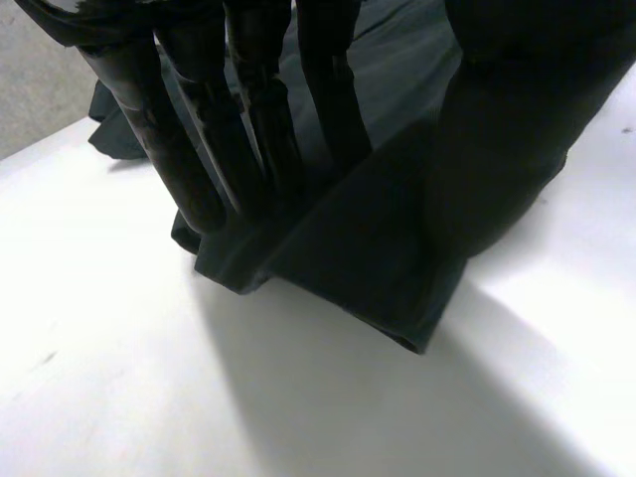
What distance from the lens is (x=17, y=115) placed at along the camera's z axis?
0.610 metres

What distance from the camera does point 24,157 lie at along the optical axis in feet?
1.896

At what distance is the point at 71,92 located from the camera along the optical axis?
0.627 m

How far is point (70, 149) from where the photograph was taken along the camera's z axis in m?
0.548

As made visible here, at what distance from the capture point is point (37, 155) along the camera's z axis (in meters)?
0.567

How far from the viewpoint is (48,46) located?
0.589 metres

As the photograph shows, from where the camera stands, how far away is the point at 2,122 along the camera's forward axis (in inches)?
23.87

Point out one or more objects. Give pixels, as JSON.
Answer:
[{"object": "shorts", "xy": [368, 269]}]
